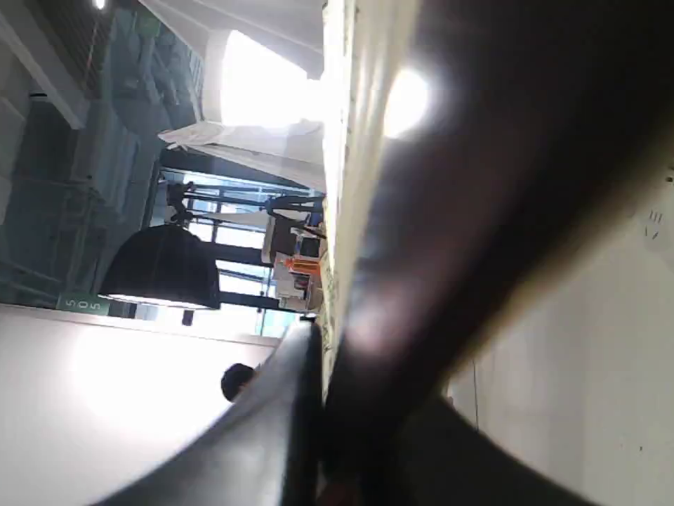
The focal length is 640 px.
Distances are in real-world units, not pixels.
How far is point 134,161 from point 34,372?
6.423 feet

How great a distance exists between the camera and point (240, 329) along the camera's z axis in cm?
457.3

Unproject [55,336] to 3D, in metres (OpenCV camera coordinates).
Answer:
(-1.881, 0.556, 4.285)

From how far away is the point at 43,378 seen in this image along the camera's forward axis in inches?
163.02

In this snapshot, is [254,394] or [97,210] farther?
[97,210]

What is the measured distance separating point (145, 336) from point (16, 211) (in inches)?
57.15

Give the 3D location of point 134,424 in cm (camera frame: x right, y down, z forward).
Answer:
(-125.6, 106.1, 401.1)

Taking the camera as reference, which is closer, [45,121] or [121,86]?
[45,121]

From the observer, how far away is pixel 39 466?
390.0 centimetres

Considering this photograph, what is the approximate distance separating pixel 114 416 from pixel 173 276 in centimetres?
94.9

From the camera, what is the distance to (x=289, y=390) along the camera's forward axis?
0.089 m

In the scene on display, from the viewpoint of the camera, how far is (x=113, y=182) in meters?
5.256

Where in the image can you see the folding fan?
(446, 211)

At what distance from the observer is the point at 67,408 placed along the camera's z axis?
4054 mm

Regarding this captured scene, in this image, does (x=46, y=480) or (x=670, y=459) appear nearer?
(x=670, y=459)

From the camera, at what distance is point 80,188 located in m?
5.184

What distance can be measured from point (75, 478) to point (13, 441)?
469 mm

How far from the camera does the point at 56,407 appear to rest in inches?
159.72
